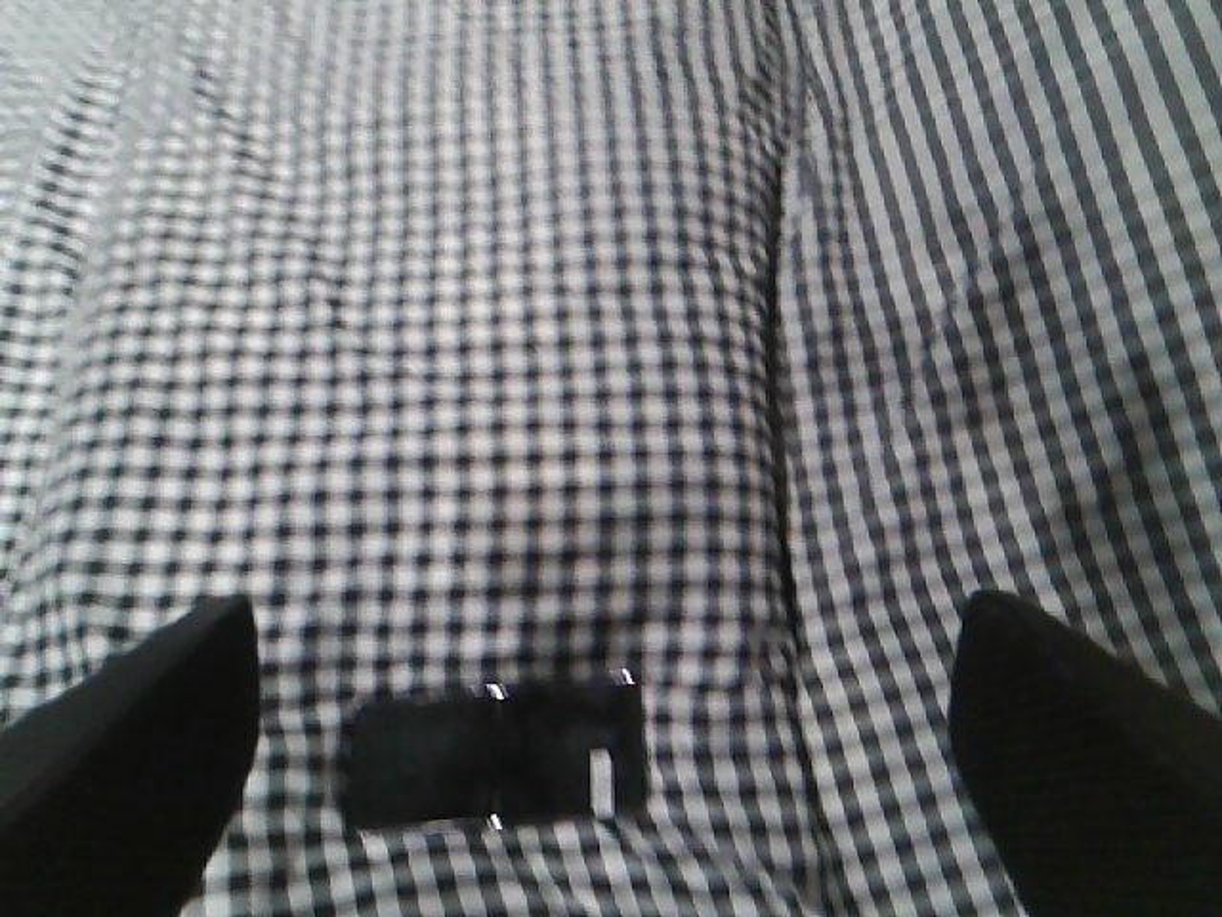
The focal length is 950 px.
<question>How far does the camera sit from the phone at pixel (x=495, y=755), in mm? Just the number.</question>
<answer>515</answer>
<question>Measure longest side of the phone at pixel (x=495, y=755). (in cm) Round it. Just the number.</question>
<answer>17</answer>
